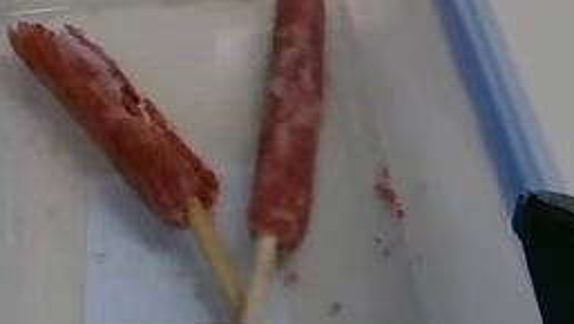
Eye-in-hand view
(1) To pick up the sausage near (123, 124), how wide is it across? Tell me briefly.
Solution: Maybe 1.8 centimetres.
